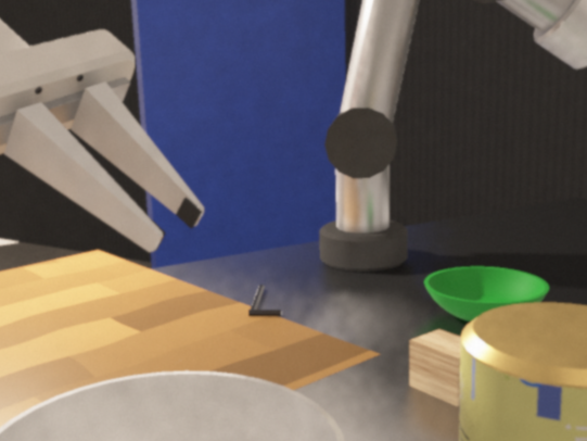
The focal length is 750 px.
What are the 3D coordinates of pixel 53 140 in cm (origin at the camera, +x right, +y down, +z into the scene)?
(-13.7, -4.6, 42.3)

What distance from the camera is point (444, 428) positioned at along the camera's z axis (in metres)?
0.438

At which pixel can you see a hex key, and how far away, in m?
(262, 312), 0.624 m

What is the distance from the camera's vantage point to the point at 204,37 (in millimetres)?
2799

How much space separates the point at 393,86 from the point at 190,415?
0.426m

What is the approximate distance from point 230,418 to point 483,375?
0.162 m

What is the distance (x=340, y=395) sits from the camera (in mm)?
480

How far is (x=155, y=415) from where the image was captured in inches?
15.42

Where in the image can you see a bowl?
(483, 289)

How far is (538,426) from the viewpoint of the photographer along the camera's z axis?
0.257m

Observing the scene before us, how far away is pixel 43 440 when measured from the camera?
0.359 metres

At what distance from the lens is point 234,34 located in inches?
112.39

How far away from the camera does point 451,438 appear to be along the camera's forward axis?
427 mm

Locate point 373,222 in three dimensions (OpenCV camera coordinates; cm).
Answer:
(7.8, 0.2, 74.8)

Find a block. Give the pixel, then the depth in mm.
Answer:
(436,365), 471 mm
